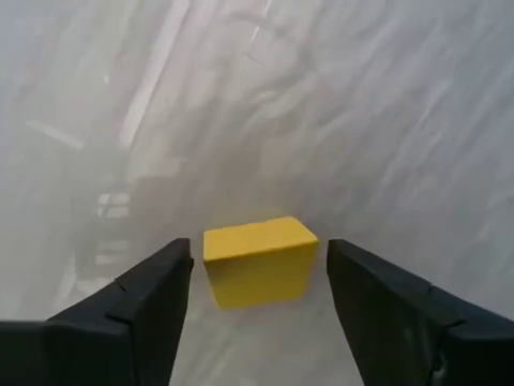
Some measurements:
Q1. Judging by the image, how wide do you think the yellow block is in centimeters? Leave out the unit.
A1. 3.1

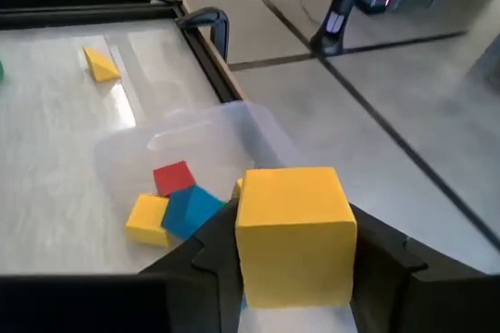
Q2. Judging by the image, how wide do you think the yellow wedge is in centimeters? Leave out the unit.
A2. 2.6

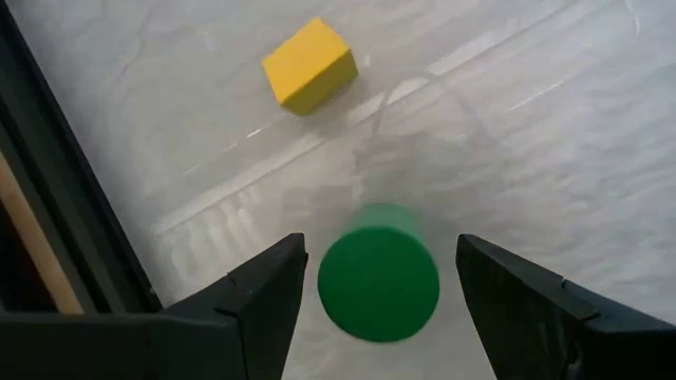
Q3. Judging by the image, how wide do you think the yellow cube is in centimeters? Leave out the unit.
A3. 3.1

